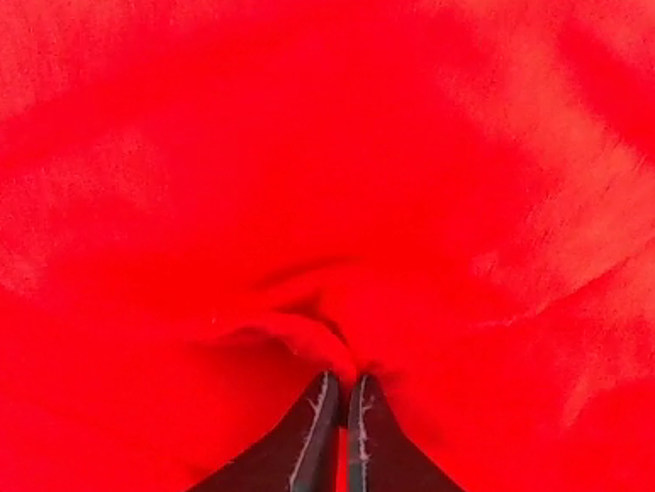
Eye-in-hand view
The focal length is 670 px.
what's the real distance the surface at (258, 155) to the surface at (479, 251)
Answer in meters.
0.052

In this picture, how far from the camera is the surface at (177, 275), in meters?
0.152

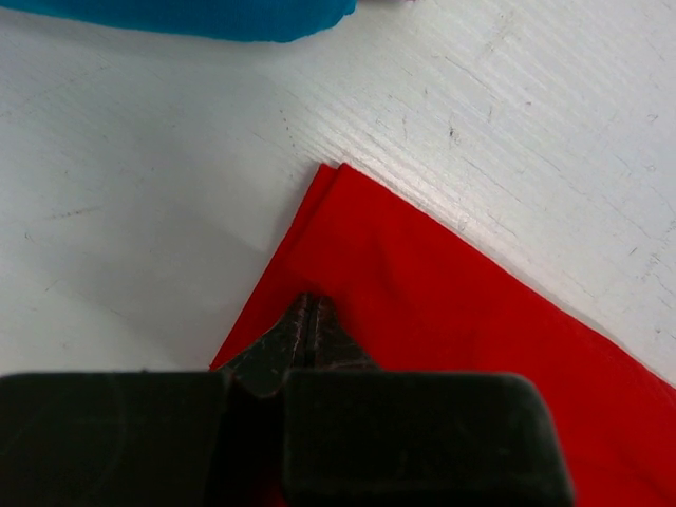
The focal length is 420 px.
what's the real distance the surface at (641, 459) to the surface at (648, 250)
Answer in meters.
0.094

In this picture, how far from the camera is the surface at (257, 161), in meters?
0.145

